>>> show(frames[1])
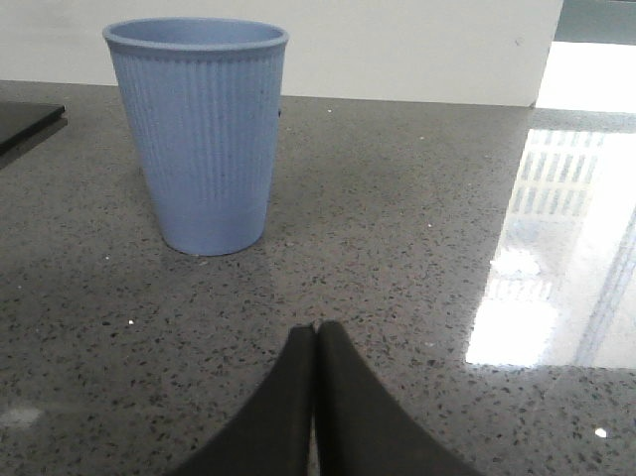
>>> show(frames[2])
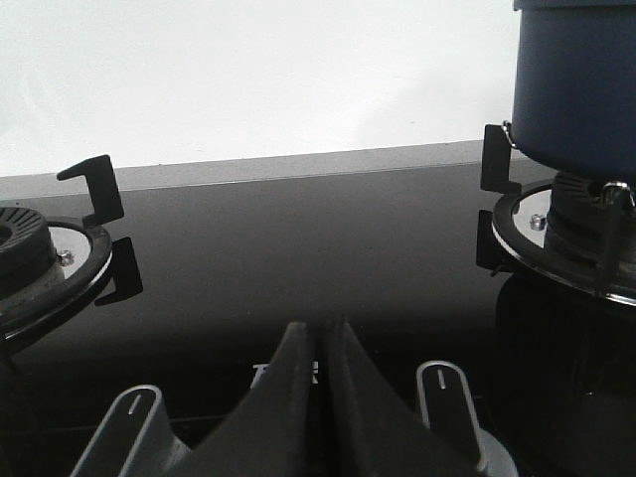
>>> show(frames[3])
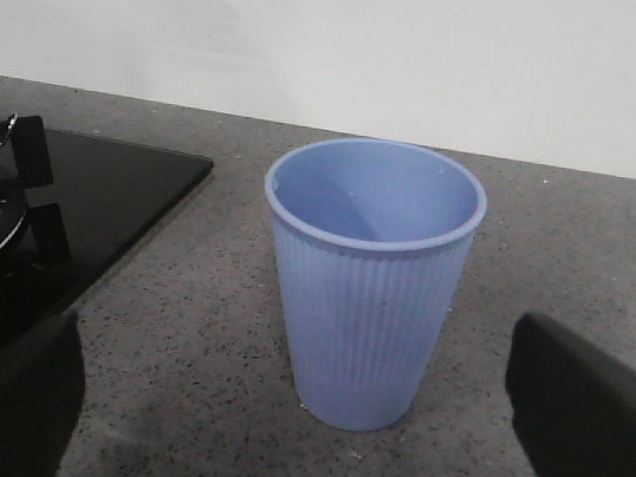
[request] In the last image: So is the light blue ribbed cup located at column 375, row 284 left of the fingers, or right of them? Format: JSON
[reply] {"answer": "right"}
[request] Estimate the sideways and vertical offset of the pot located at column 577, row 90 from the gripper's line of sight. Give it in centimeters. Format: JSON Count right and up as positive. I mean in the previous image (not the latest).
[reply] {"right_cm": 12.5, "up_cm": 4.6}
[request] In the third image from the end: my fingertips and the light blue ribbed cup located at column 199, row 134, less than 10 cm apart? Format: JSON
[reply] {"answer": false}
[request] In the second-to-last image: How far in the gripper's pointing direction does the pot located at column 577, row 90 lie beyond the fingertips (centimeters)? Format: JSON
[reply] {"answer_cm": 14.3}
